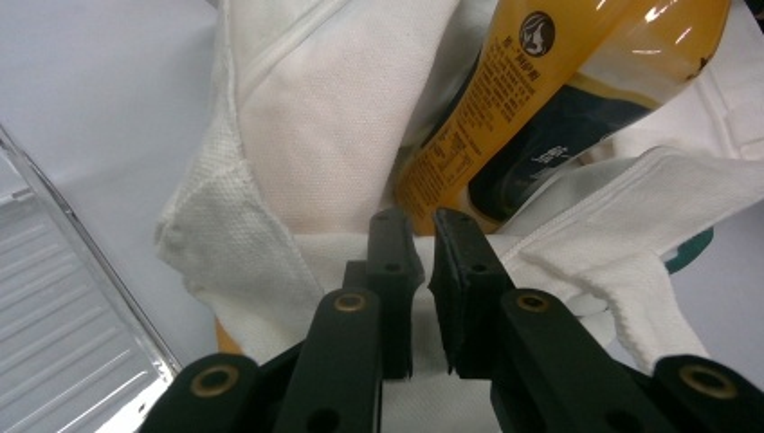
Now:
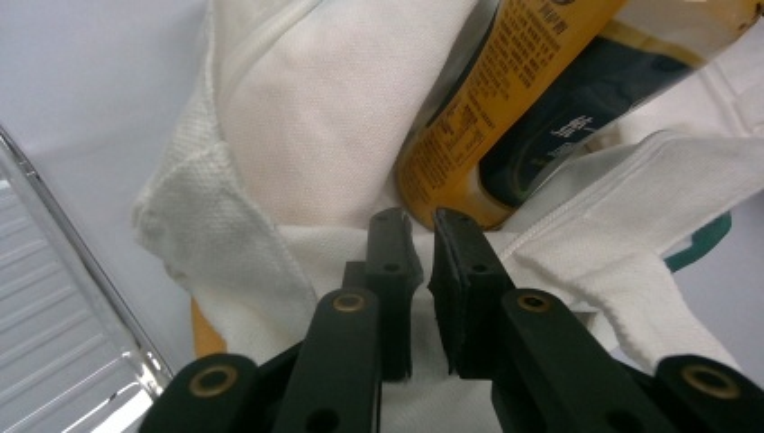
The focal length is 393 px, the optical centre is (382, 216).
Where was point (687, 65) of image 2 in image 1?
[647, 108]
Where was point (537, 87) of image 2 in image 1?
[517, 122]
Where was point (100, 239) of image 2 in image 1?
[124, 261]
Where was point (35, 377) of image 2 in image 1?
[75, 388]
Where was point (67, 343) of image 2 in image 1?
[101, 357]
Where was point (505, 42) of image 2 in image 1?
[488, 81]
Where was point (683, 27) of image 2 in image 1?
[639, 78]
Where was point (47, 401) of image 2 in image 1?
[88, 409]
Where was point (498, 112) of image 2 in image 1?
[484, 141]
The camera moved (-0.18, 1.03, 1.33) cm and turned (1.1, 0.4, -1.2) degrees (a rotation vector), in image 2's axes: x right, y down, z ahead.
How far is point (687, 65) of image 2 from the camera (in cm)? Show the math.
In image 1: (647, 108)
Lens distortion: small
Without the rotation = (647, 108) rotated by (-1.1, -0.4, 1.2) degrees = (644, 122)
Parallax in y = 122 - 65 = 57 px
Pixels from centre = 122 - 216 = -94 px
Depth = (focal length * move down - pixels from centre * move ahead) / parallax = (393 * 1.03 - (-94) * 1.33) / 57 = (404.79 - (-125.02)) / 57 = 529.81 / 57 = 9.3 cm
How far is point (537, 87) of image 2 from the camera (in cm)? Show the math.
In image 1: (517, 122)
Lens distortion: small
Without the rotation = (517, 122) rotated by (-1.1, -0.4, 1.2) degrees = (515, 133)
Parallax in y = 133 - 87 = 46 px
Pixels from centre = 133 - 216 = -83 px
Depth = (focal length * move down - pixels from centre * move ahead) / parallax = (393 * 1.03 - (-83) * 1.33) / 46 = (404.79 - (-110.39)) / 46 = 515.18 / 46 = 11.2 cm
